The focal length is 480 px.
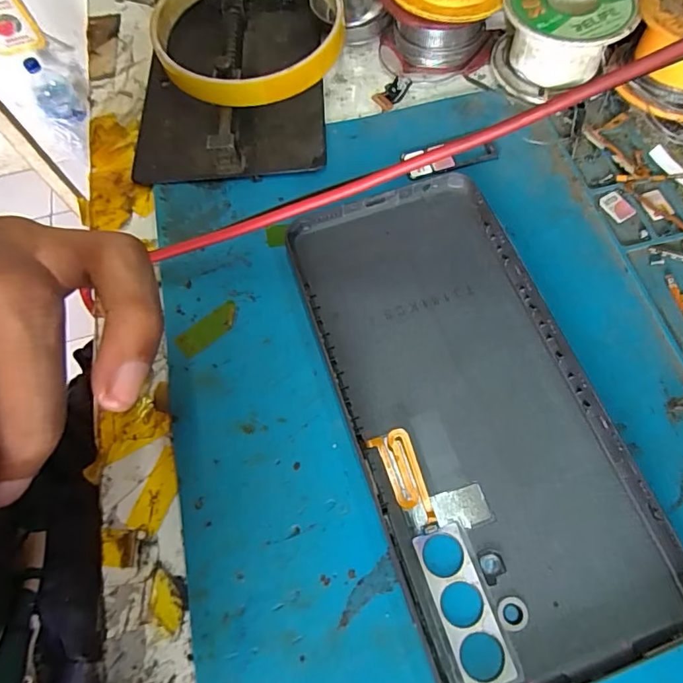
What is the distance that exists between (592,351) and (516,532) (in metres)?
0.064

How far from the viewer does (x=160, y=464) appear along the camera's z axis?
15.7 cm

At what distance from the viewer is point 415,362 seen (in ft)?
0.527

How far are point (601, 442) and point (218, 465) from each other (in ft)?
0.387

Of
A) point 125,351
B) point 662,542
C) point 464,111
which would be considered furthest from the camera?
point 464,111

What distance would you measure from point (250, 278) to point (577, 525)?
0.135 metres

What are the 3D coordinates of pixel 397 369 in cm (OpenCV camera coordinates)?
(1.9, 0.9, 16.0)

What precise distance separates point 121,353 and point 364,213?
0.362 ft

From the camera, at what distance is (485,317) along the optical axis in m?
0.165

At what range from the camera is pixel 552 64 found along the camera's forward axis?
0.196 m

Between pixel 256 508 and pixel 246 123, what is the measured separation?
0.156 m

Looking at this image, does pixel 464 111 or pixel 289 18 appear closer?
pixel 464 111

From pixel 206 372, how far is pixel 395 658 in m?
0.103

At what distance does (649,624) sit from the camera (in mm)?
124

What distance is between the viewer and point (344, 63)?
22.8cm

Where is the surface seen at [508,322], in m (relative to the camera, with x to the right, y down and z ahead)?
(0.058, -0.007, 0.164)

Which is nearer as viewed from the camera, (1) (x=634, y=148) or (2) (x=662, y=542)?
(2) (x=662, y=542)

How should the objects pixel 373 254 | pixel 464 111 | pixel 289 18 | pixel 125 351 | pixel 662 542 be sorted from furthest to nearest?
1. pixel 289 18
2. pixel 464 111
3. pixel 373 254
4. pixel 662 542
5. pixel 125 351

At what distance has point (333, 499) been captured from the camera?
14.6 centimetres

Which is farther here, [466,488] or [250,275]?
[250,275]

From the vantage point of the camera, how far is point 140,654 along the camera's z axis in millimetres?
135

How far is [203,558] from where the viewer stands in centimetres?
14.3

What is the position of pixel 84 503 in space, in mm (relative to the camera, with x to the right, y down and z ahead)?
(-194, 123, 381)
